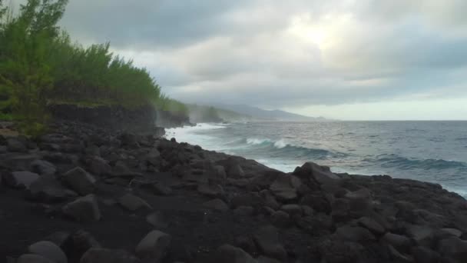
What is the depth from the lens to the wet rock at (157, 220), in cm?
387.5
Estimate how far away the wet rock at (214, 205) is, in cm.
480.9
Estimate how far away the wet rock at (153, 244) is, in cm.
300.8
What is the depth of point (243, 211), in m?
4.707
